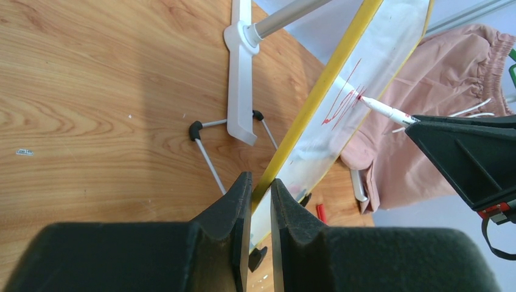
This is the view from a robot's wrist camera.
Looking at the picture, is the tiny white tag at (24, 151) to the right or to the left of the fingertips?
a) right
b) left
b
quick one: does the tiny white tag at (24, 151) move right or left to get to the white marker at (398, 117)?
a) left
b) right
b
Would going 0.8 centimeters forward take the gripper's fingertips beyond the tiny white tag at (24, 151)?
a) Yes
b) No
b
